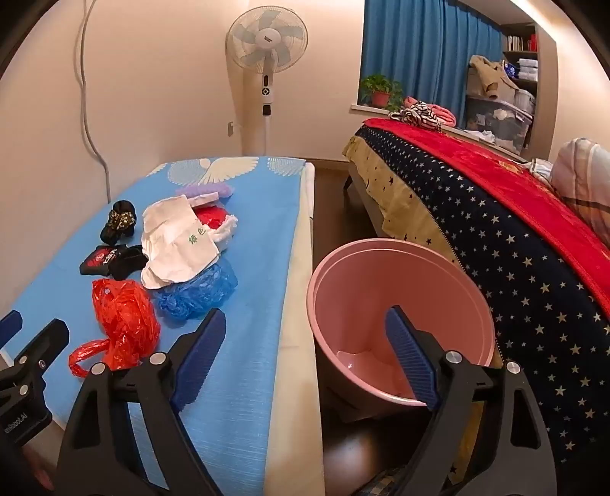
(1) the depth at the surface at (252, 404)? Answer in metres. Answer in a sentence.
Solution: It's 0.139 m away.
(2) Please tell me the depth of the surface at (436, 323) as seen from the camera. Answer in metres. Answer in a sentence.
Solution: That's 0.322 m.
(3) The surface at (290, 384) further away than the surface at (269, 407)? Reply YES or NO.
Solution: YES
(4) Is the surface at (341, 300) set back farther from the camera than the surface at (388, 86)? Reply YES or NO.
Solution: NO
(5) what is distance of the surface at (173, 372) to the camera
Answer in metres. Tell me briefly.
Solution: 0.063 m or so.
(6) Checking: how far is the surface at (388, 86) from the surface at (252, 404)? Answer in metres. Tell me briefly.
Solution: 1.978 m
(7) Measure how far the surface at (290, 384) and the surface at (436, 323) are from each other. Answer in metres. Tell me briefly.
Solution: Best guess: 0.275 m.
